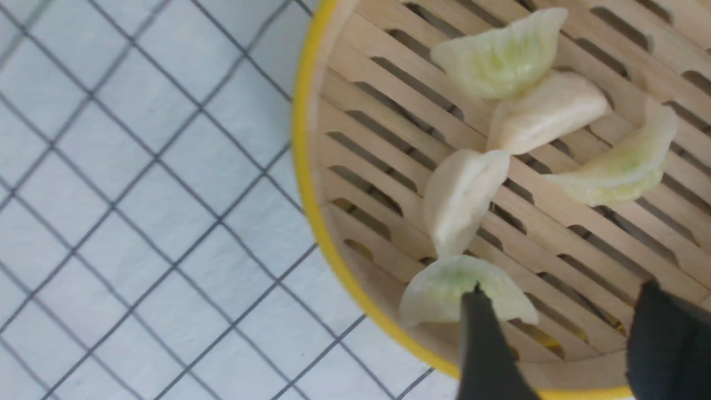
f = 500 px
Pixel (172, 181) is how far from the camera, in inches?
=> 11.1in
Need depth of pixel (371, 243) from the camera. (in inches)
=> 9.9in
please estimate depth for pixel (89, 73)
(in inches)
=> 10.8in
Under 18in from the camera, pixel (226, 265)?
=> yep
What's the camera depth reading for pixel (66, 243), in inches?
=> 12.0in
